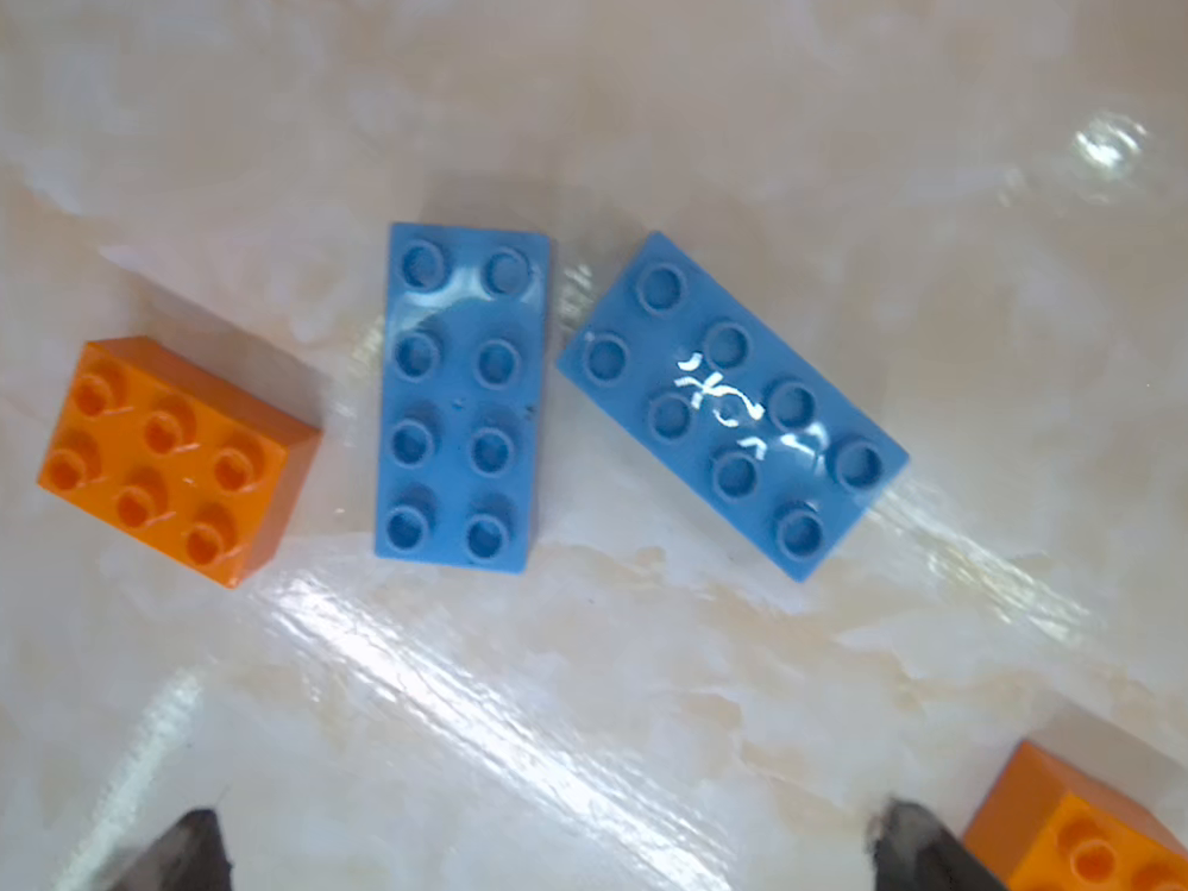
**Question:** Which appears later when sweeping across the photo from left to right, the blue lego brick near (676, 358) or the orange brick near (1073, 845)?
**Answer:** the orange brick

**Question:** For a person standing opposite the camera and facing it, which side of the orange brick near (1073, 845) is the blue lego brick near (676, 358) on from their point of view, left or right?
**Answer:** right

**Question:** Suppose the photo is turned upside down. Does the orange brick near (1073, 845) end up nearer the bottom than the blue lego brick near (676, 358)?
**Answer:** no

